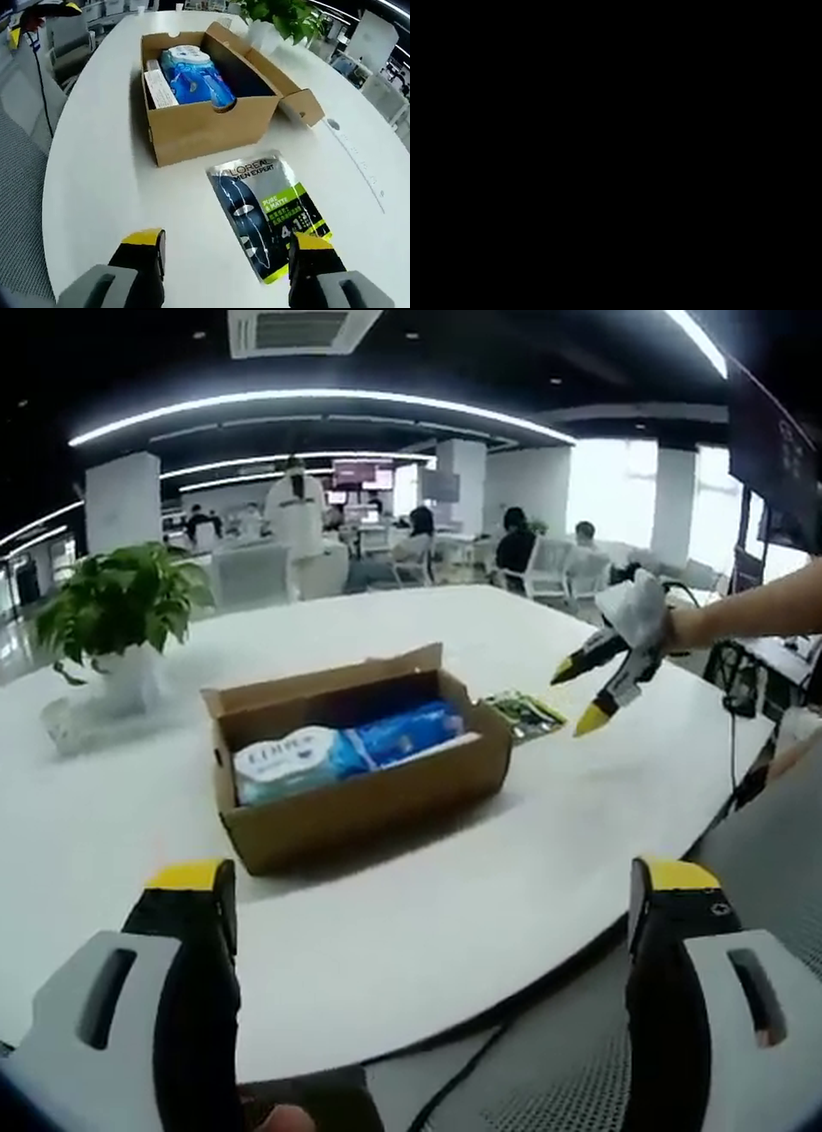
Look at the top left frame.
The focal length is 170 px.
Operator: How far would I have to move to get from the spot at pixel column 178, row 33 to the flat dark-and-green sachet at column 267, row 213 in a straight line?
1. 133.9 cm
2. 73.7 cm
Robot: 2. 73.7 cm
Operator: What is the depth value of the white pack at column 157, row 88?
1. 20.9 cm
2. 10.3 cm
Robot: 1. 20.9 cm
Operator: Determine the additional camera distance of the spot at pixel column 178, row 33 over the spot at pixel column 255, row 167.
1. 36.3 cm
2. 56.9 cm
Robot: 1. 36.3 cm
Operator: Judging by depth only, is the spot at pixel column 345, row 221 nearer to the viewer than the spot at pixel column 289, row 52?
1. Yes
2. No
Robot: 1. Yes
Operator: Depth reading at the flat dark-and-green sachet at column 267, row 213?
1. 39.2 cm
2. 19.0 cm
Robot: 2. 19.0 cm
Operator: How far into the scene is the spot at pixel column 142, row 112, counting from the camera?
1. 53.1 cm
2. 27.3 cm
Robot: 2. 27.3 cm
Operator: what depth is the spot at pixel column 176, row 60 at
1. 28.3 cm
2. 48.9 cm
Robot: 1. 28.3 cm
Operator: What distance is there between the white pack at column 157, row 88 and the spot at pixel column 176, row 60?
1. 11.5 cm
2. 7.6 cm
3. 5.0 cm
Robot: 1. 11.5 cm
